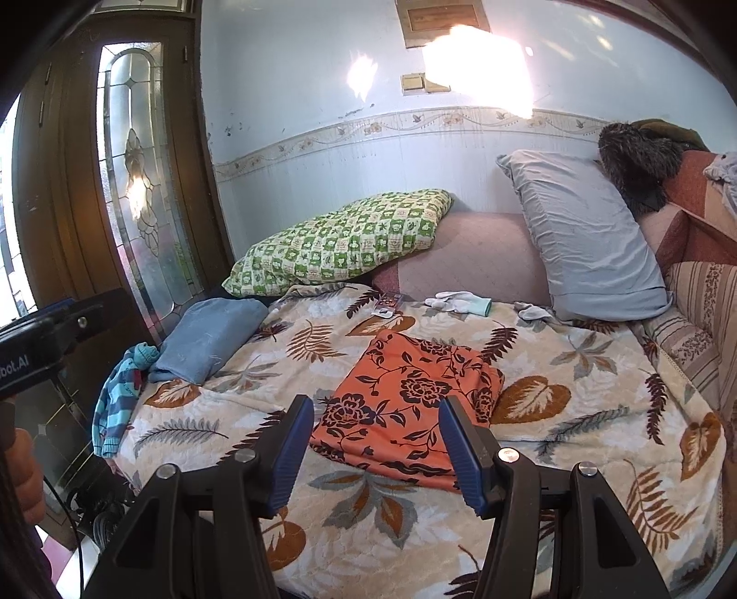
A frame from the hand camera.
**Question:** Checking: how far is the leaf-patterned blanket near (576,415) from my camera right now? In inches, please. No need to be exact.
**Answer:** 15 in.

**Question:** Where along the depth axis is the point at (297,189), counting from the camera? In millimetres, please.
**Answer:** 1100 mm.

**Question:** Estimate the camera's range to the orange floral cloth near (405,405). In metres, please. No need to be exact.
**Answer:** 0.39 m.

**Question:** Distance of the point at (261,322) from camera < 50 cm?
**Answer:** No.

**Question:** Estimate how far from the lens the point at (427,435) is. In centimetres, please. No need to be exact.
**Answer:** 36 cm.

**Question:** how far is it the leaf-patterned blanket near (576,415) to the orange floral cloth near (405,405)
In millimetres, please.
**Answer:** 302 mm.

